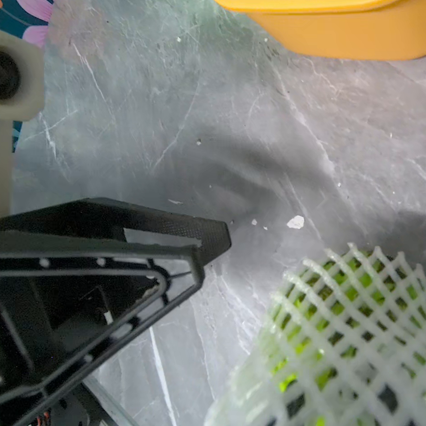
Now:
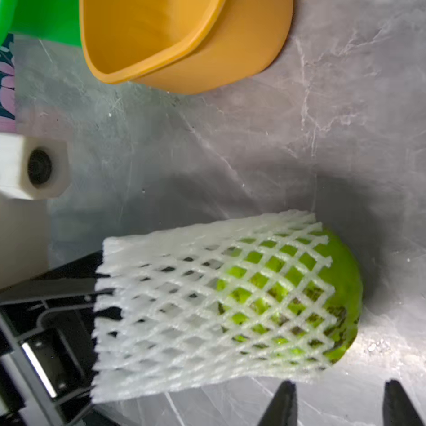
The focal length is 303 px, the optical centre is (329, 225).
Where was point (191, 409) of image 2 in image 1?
[190, 413]
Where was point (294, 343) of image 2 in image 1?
moved
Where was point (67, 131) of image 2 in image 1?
[117, 39]
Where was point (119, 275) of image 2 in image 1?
moved
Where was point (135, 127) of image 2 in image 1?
[209, 66]
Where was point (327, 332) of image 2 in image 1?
moved
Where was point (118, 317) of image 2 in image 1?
moved
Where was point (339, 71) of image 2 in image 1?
out of view
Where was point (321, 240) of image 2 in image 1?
moved
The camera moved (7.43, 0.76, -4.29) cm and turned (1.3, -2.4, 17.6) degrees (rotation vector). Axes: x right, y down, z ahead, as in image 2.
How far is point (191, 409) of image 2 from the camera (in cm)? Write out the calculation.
Same point in image 1: (190, 413)
Lens distortion: small, but non-square pixels can throw off triangulation
Depth by eye ≈ 27.0 cm
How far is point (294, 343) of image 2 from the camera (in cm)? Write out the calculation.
Same point in image 1: it moved, so can't triangulate
Depth by eye ≈ 13.0 cm
